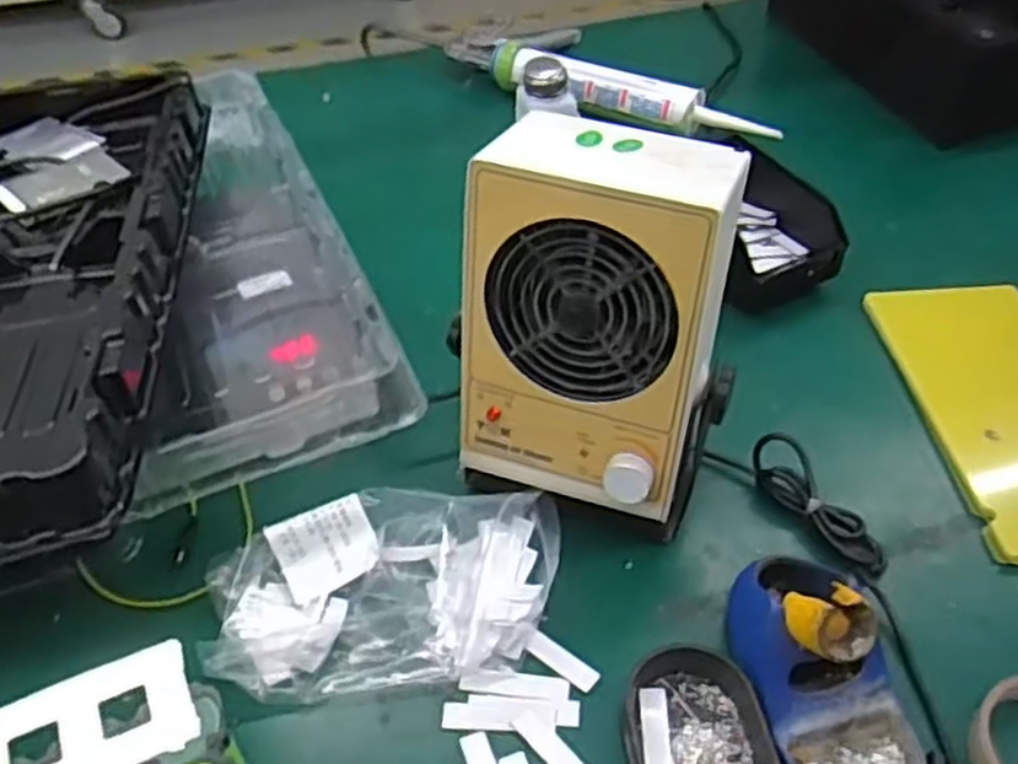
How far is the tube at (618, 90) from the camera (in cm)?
99.2
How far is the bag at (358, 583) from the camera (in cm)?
56.8
